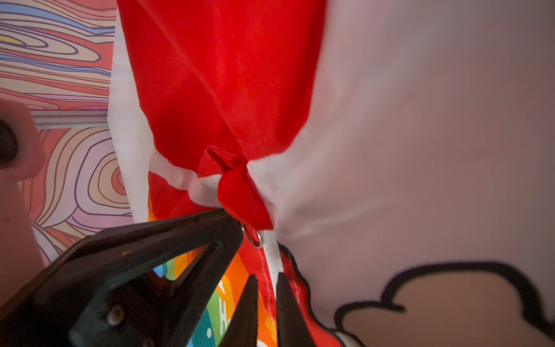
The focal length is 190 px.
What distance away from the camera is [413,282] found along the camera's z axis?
67mm

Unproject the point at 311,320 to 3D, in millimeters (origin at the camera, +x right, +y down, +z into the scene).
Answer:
(23, 75, 106)

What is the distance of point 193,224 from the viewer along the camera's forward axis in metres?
0.12

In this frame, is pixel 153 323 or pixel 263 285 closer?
pixel 153 323

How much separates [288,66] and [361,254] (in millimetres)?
74

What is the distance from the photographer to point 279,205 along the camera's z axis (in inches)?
4.13

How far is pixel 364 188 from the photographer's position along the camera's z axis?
7.3 cm

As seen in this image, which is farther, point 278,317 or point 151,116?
point 151,116

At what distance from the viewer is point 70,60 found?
0.37 metres

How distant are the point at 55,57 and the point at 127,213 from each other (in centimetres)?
41.6

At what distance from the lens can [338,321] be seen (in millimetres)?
94

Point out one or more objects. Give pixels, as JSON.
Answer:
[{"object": "ring", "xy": [255, 237]}]

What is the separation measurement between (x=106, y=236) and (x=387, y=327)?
5.84 inches

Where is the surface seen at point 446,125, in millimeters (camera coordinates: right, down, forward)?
(48, -12, 53)

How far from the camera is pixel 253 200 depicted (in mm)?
111

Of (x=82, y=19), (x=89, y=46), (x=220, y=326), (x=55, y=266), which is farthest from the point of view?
(x=89, y=46)

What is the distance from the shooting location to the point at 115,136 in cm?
53.1

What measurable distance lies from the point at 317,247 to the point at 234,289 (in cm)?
10.0
